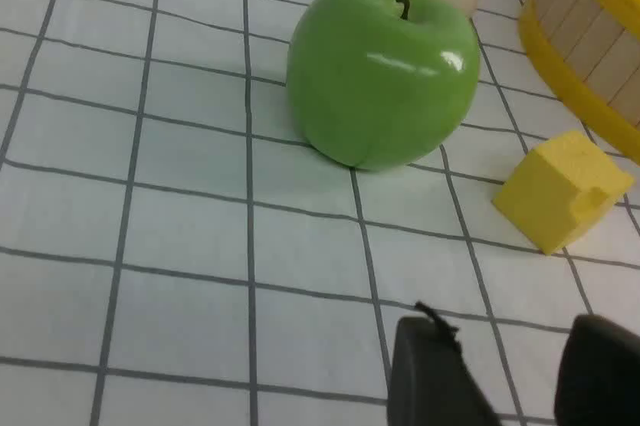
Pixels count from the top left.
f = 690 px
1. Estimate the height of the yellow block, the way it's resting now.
36 millimetres
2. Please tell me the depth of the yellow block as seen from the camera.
286 millimetres
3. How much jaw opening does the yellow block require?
48 millimetres
